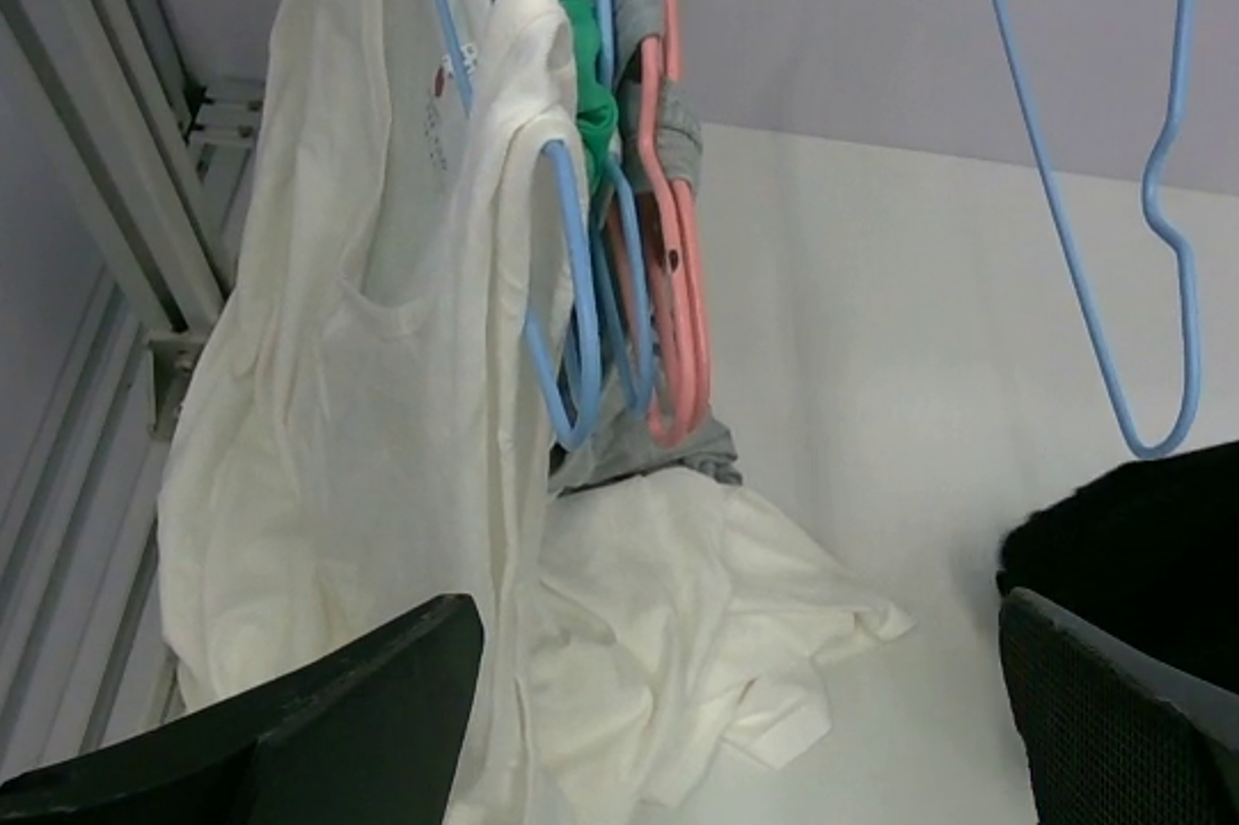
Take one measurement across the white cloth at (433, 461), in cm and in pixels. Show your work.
Actual size ≈ 36.2 cm
Edges: (261, 151), (629, 812)
Size in the image = √((629 − 261)² + (812 − 151)²) = 757 px
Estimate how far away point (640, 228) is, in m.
0.221
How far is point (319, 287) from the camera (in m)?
0.403
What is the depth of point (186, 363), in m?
0.460
